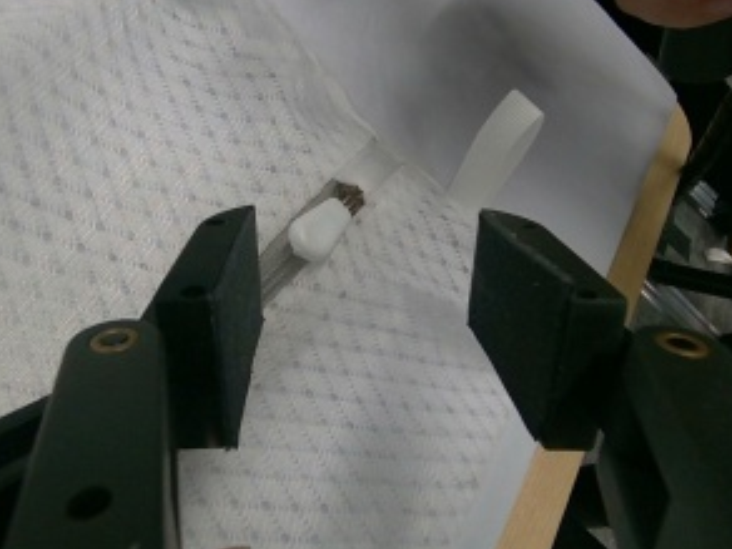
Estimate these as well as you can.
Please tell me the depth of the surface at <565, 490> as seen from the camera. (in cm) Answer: 17.7 centimeters
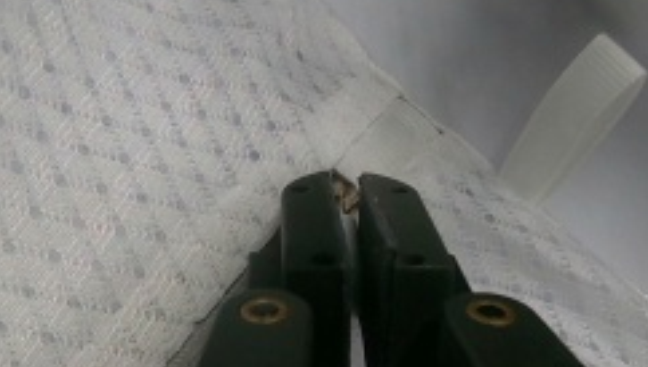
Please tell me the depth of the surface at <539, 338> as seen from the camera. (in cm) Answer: 6.7 centimeters
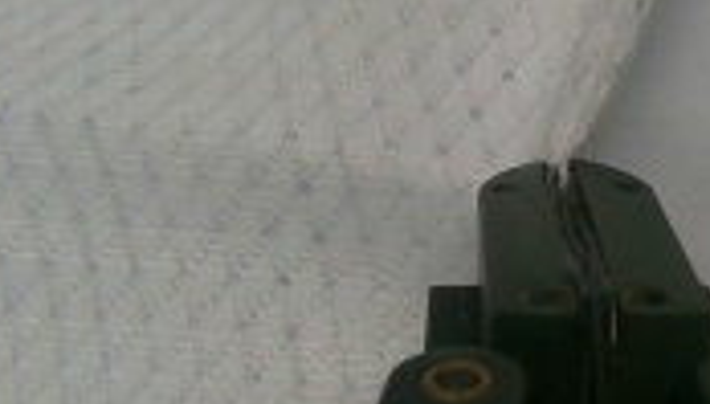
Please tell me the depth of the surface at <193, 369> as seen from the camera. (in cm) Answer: 11.7 centimeters
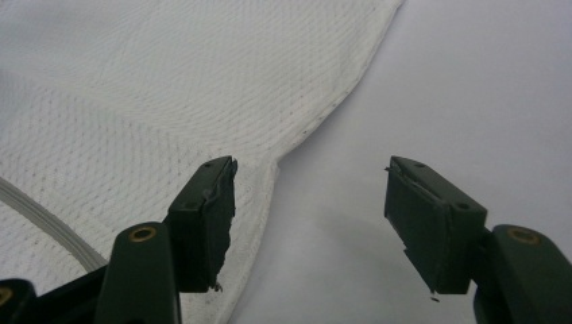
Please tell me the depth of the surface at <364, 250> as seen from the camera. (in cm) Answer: 13.3 centimeters
